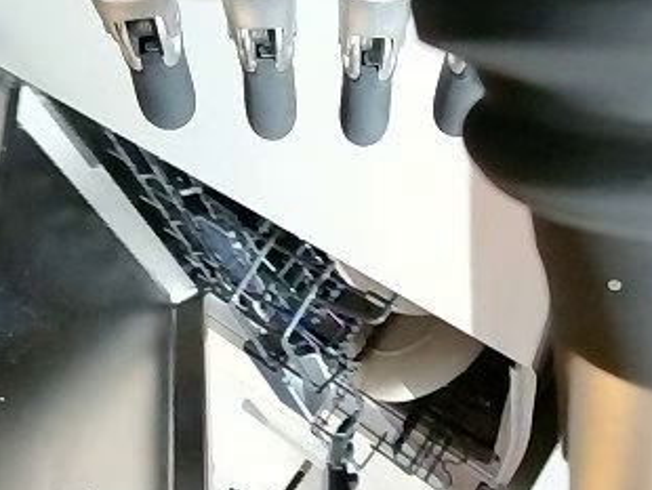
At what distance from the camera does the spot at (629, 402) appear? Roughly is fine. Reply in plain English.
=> 84 mm or so.
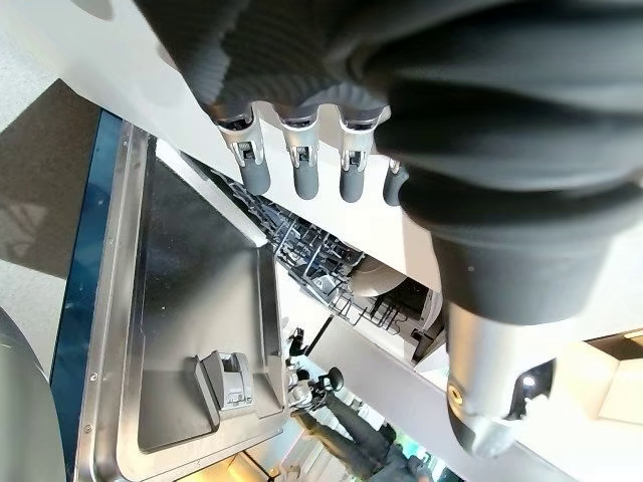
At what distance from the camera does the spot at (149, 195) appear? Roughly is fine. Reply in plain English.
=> 420 mm or so.
